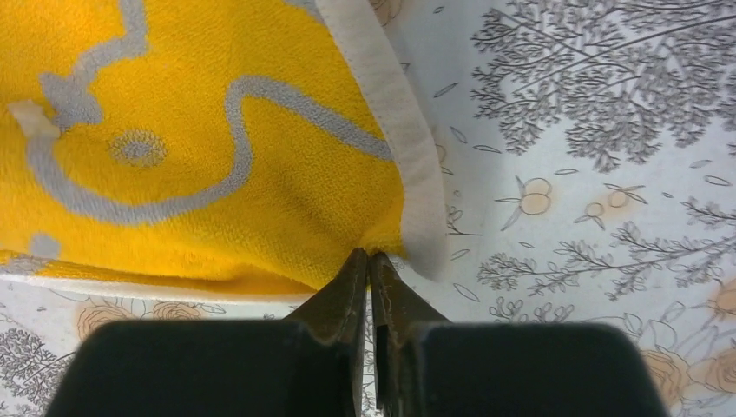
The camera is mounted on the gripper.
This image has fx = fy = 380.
### How far is the spot at pixel (634, 305) from where the picture was taken? [mm] Roughly is fine. Answer in a sentence.
Judging by eye, the spot at pixel (634, 305) is 156 mm from the camera.

### Which has the larger depth value, the spot at pixel (55, 91) or the spot at pixel (210, 340)? Answer in a sentence.
As for the spot at pixel (55, 91) and the spot at pixel (210, 340), the farther away is the spot at pixel (55, 91).

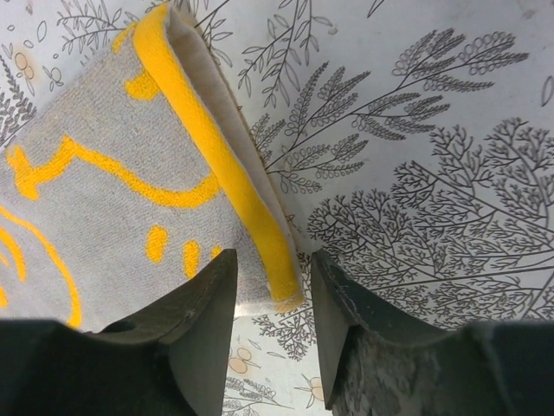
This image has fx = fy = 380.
### How far is the spot at pixel (196, 164) from where the picture was taken? [mm] Roughly is fine. Answer in a sentence.
Judging by eye, the spot at pixel (196, 164) is 146 mm from the camera.

### Which has the larger depth value, the spot at pixel (291, 301) or the spot at pixel (385, 132)? Answer in a sentence.
As for the spot at pixel (291, 301) and the spot at pixel (385, 132), the farther away is the spot at pixel (291, 301).

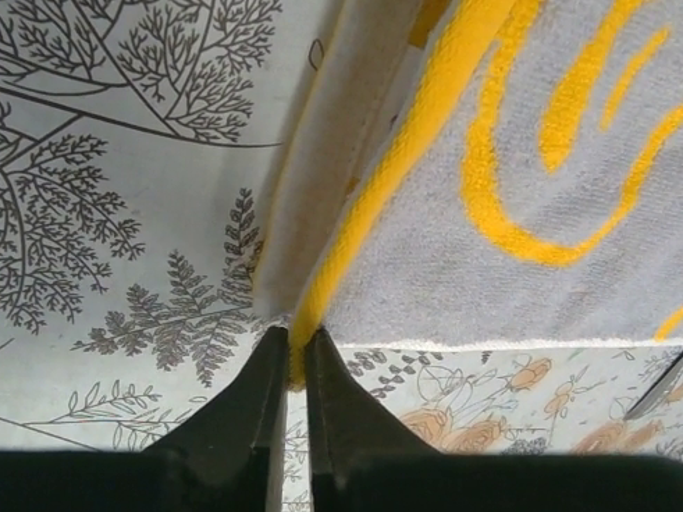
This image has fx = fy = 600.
### How far is the spot at pixel (249, 458) from where the picture was taken? [mm] Roughly is fine. Answer in a sentence.
Judging by eye, the spot at pixel (249, 458) is 69 mm from the camera.

### Which has the larger depth value, the spot at pixel (390, 326) or the spot at pixel (251, 509)? Answer in a sentence.
As for the spot at pixel (390, 326) and the spot at pixel (251, 509), the farther away is the spot at pixel (390, 326).

